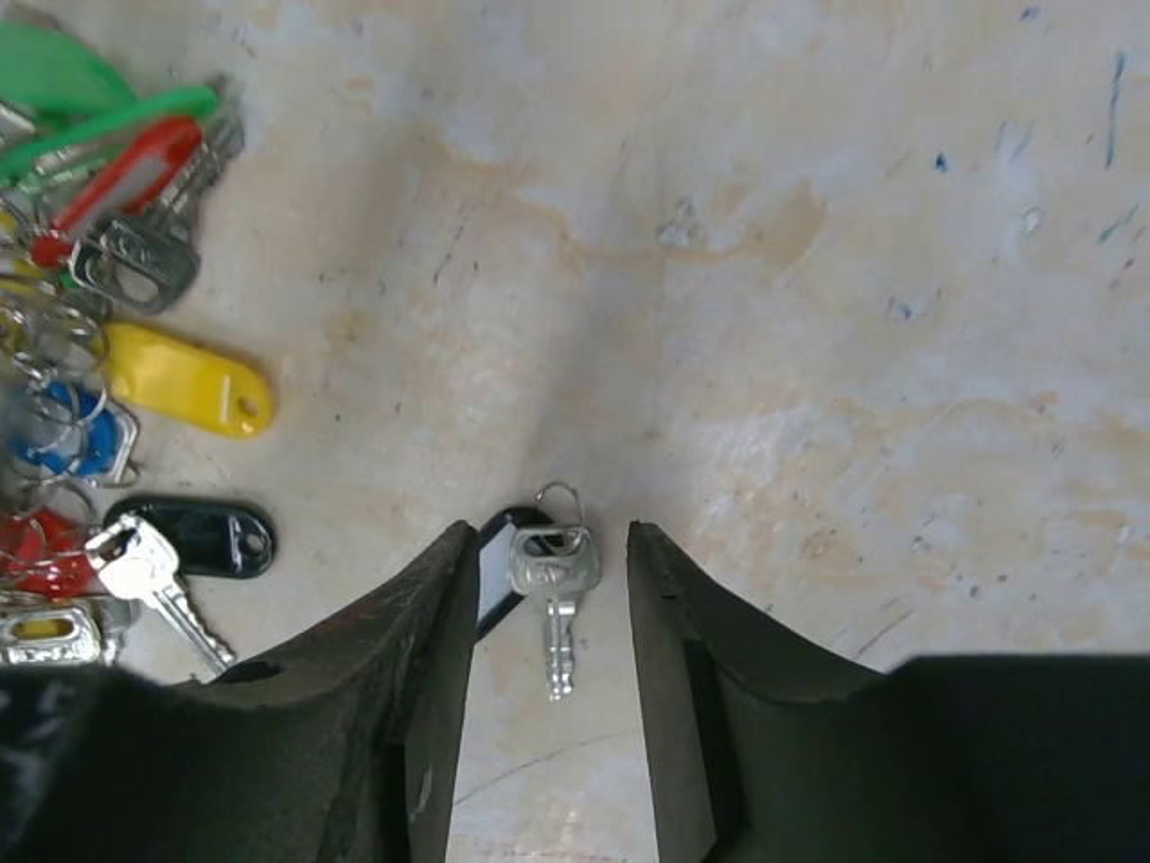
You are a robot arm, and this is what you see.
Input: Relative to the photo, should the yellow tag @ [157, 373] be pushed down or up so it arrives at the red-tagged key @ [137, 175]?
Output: up
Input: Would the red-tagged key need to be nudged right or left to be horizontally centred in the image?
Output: right
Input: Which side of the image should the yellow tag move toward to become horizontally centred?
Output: right
